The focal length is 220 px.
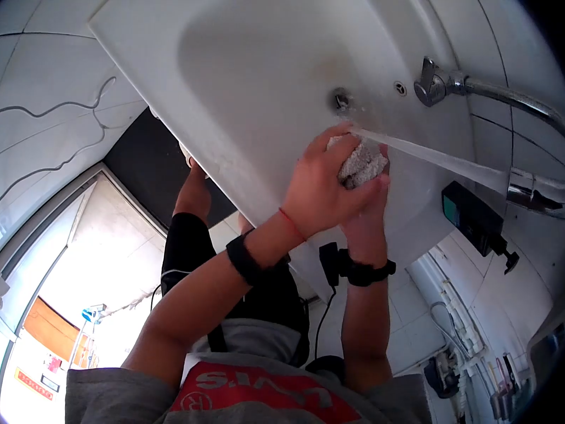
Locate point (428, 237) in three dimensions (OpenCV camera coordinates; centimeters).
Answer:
(38.0, 6.6, 46.4)

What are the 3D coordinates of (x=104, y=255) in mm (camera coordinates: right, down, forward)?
(-1452, 373, 1313)

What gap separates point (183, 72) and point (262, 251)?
253 mm

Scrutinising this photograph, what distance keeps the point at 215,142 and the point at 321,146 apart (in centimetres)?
14.3

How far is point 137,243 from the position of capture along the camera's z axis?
126.1 cm

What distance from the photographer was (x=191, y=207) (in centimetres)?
72.2

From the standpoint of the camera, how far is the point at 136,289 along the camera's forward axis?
1.55 m

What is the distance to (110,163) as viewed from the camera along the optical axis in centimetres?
93.1

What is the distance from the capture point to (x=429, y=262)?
88.6cm

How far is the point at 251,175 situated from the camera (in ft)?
1.03

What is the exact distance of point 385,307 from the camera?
0.29 m

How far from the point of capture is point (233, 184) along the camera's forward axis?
0.31 meters

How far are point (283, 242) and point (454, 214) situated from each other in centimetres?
39.3

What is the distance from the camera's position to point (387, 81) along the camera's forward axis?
303 millimetres

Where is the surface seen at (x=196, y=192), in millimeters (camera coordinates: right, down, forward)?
(-343, -79, 820)
